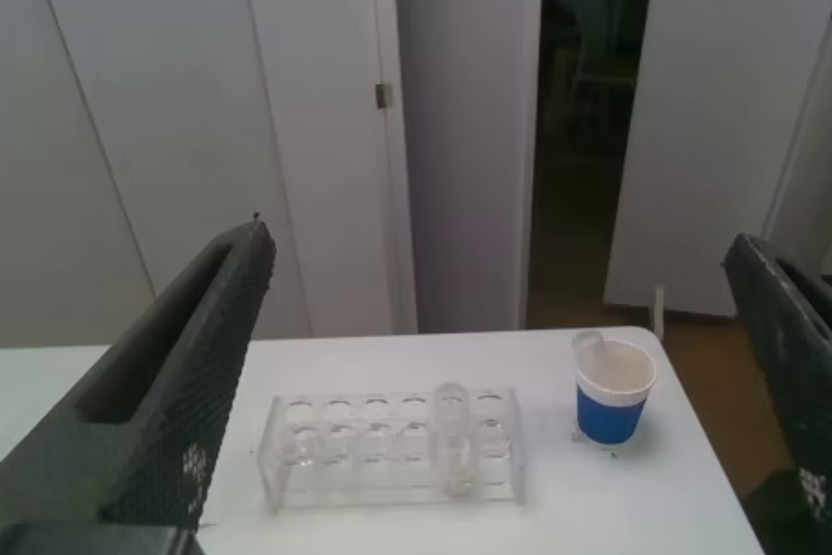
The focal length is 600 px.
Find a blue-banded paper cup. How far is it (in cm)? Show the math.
Location: (614, 365)
Opposite edges: (614, 339), (614, 444)
Apparent size = 444 - 339 = 105 px
Real size ≈ 10.3 cm
Distance from the camera = focal length * real size / apparent size = 600 * 10.3 / 105 = 58.9 cm
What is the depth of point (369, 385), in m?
0.686
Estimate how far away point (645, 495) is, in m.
0.556
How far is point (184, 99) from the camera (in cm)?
128.7
